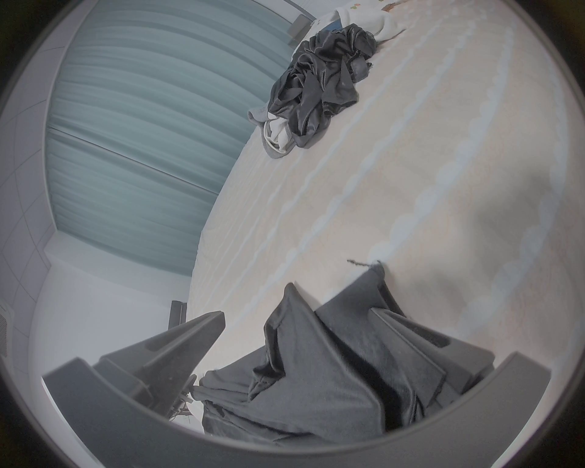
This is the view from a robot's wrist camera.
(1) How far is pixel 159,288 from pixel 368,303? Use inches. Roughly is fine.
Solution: 106
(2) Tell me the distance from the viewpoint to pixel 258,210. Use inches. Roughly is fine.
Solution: 14
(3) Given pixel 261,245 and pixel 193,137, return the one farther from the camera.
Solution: pixel 193,137
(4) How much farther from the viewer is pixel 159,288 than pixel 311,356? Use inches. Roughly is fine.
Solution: 65
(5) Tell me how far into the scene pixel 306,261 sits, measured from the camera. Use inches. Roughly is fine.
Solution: 7
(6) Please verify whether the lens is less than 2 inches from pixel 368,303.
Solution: no
